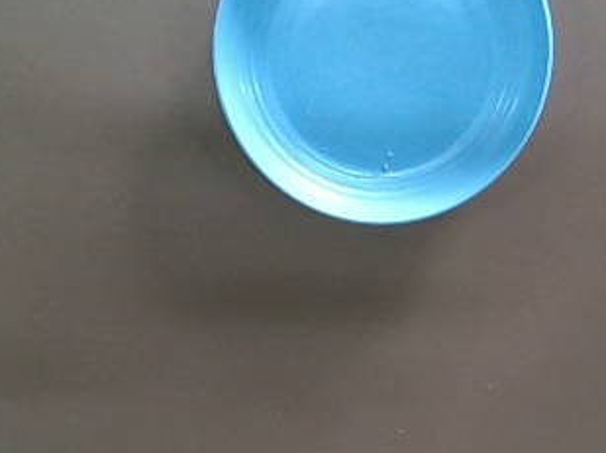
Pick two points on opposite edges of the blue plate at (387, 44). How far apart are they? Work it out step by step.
Actual size ≈ 19.8 cm
Edge pixels: (214, 48), (552, 48)
Size in pixels = 552 − 214 = 338 px
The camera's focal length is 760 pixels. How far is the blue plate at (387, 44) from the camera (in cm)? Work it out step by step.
Distance = focal length × actual size ÷ size in pixels = 760 × 19.8 ÷ 338 = 44.5 cm
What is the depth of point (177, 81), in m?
0.465
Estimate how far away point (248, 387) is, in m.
0.547
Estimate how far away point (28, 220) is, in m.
0.491
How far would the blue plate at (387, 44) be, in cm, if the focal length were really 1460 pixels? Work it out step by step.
Distance = focal length × actual size ÷ size in pixels = 1460 × 19.8 ÷ 338 = 85.5 cm
